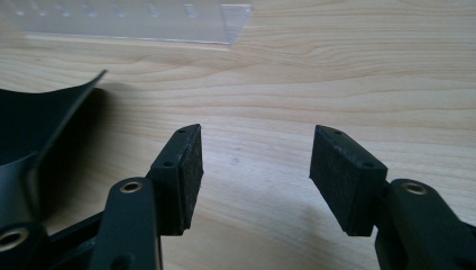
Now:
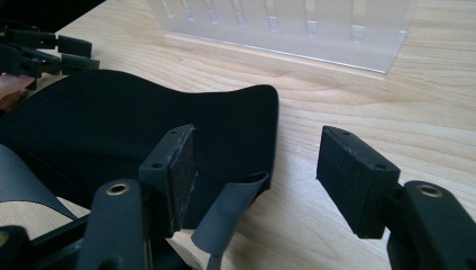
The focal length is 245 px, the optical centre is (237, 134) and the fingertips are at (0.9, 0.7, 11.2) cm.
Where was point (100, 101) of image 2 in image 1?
out of view
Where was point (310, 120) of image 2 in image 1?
[157, 99]
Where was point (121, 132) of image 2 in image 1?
out of view
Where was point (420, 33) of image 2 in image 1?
[263, 5]
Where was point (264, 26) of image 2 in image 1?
[111, 12]
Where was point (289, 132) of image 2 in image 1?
[137, 114]
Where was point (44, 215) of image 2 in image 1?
out of view
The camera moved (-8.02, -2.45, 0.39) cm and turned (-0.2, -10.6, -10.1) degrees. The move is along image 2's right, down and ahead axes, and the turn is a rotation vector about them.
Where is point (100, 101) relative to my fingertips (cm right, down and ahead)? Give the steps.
In image 1: out of view, so can't triangulate
Depth by eye ≈ 24.1 cm
Right of the camera = (x - centre x) * depth / focal length = (100 - 237) * 24.1 / 245 = -13.5 cm
Down from the camera = (y - centre y) * depth / focal length = (101 - 134) * 24.1 / 245 = -3.2 cm
From the fingertips = (right, down, depth) - fingertips = (-13.5, -3.2, 24.1) - (0.9, 0.7, 11.2) = (-14.4, -3.9, 12.9) cm
If I closed now, would that point be between the fingertips? no
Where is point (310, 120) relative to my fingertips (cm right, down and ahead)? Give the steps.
In image 1: (157, 99)
Lens distortion: small
Without the rotation = (157, 99) rotated by (0.2, 10.6, 10.1) degrees = (212, 90)
Disparity in x = 212 - 310 = -98 px
Pixels from centre = 212 - 237 = -25 px
Depth = (focal length * move right - pixels from centre * move ahead) / disparity = (245 * (-8.02) - (-25) * 0.39) / (-98) = (-1964.9 - (-9.75)) / (-98) = -1955.15 / (-98) = 20.0 cm
Right of the camera = (x - centre x) * depth / focal length = (310 - 237) * 20.0 / 245 = 6.0 cm
Down from the camera = (y - centre y) * depth / focal length = (120 - 134) * 20.0 / 245 = -1.1 cm
From the fingertips = (right, down, depth) - fingertips = (6.0, -1.1, 20.0) - (0.9, 0.7, 11.2) = (5.1, -1.8, 8.8) cm
If I closed now, would that point be between the fingertips? no
